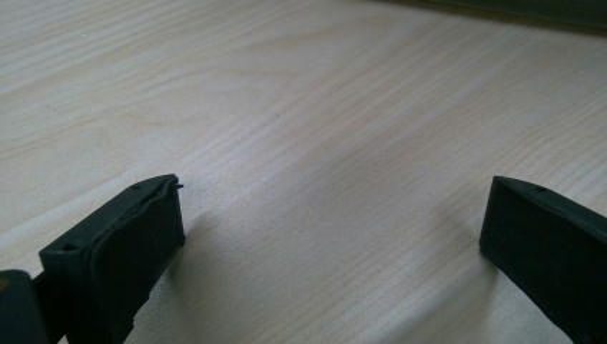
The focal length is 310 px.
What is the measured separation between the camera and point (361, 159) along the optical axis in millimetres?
112

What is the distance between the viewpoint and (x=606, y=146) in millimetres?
116

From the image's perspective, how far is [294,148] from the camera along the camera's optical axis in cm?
11.4

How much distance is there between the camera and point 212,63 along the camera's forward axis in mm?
131

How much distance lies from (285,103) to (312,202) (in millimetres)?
42

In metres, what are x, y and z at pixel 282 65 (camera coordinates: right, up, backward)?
(-0.008, 0.045, -0.131)

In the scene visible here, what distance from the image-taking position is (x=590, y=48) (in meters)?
0.137

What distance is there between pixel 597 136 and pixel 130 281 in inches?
6.39

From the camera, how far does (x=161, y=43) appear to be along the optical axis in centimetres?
13.6

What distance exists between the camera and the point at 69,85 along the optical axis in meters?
0.126

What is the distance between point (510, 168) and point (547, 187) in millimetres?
13

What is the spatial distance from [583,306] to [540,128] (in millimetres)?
86

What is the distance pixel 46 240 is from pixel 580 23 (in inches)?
9.12

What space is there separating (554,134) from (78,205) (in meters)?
0.176

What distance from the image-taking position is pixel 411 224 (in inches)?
4.05

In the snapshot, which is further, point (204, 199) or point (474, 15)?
point (474, 15)

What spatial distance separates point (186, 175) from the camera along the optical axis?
10.9cm

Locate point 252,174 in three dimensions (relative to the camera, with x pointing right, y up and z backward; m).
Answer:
(-0.017, -0.001, -0.110)

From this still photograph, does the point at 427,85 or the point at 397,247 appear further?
the point at 427,85

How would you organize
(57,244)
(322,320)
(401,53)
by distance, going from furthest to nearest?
(401,53) > (322,320) > (57,244)

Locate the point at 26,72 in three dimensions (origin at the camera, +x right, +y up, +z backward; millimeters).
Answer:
(-115, 41, -129)

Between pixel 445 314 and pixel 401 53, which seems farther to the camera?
pixel 401 53

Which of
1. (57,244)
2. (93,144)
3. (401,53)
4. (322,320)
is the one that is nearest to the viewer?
(57,244)
